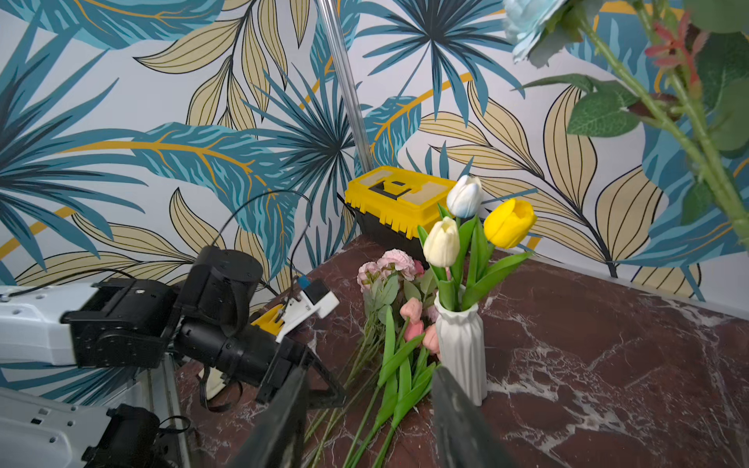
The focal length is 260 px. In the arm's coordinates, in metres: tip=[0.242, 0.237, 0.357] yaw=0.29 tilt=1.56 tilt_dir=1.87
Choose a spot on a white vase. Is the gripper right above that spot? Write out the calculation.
White vase: at (459, 349)
Going straight down, the gripper lands: below the image
Gap right in the image ≈ 0.066 m
Gap up in the image ≈ 0.172 m
Image right, in the arm's axes = (cos(yaw), sin(yaw)) = (cos(0.29), sin(0.29)) = (0.958, 0.286)
Image up, in the arm's axes = (-sin(yaw), cos(yaw)) = (-0.286, 0.958)
Move = gap right × image right + gap up × image up = 0.066 × (0.958, 0.286) + 0.172 × (-0.286, 0.958) = (0.014, 0.184) m
New position = tip + move = (0.242, 0.237) + (0.014, 0.184) = (0.256, 0.421) m
Length of the move = √(0.014² + 0.184²) = 0.185 m
Lined up (within 0.02 m)? 0.185 ≥ 0.02, so no
